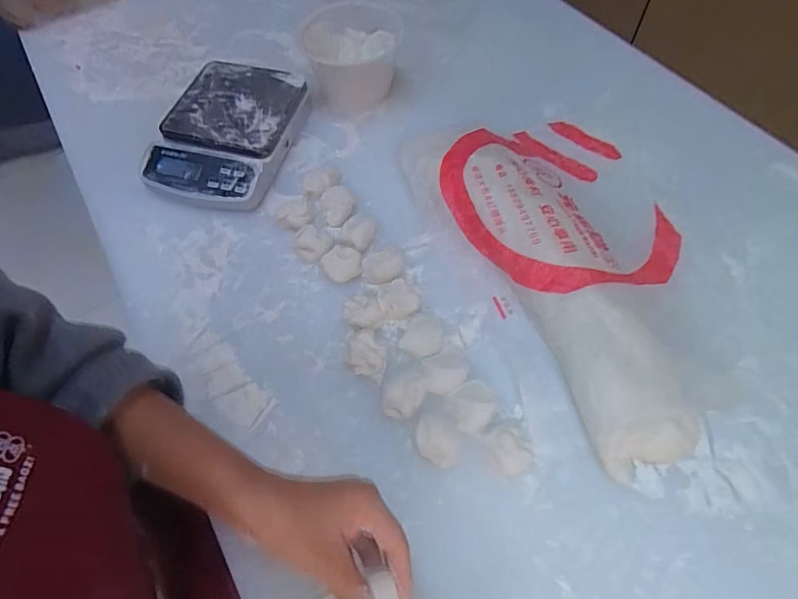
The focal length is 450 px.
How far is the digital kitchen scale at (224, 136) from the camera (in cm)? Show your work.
Edge pixels: (260, 66), (191, 204)
Real span ≈ 19.9 cm
Apparent span = sqrt((260 - 191)^2 + (204 - 66)^2) = 154 px
Distance from the camera = focal length * real span / apparent span = 450 * 19.9 / 154 = 58.1 cm
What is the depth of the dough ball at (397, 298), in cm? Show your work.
Edge pixels: (392, 280), (408, 317)
Real span ≈ 4.2 cm
Apparent span = sqrt((408 - 392)^2 + (317 - 280)^2) = 40 px
Distance from the camera = focal length * real span / apparent span = 450 * 4.2 / 40 = 47.2 cm
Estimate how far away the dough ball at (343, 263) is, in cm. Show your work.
Edge pixels: (320, 261), (361, 261)
Real span ≈ 4.6 cm
Apparent span = 361 - 320 = 41 px
Distance from the camera = focal length * real span / apparent span = 450 * 4.6 / 41 = 50.5 cm
